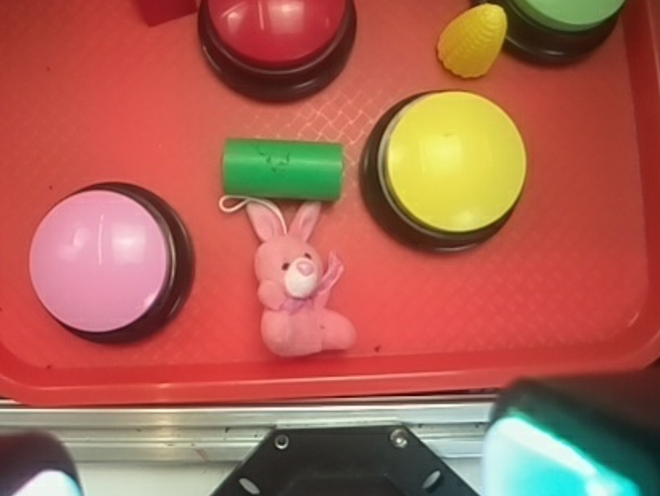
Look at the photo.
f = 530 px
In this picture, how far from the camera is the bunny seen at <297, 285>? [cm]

Around 26.5 cm.

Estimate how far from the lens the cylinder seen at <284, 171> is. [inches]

Around 10.7 in.

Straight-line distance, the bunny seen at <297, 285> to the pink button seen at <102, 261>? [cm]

Around 9.7 cm.

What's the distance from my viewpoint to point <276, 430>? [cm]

Around 26.4 cm.

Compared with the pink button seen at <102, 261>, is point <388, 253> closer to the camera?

No.

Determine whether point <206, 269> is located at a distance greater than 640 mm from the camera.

No.

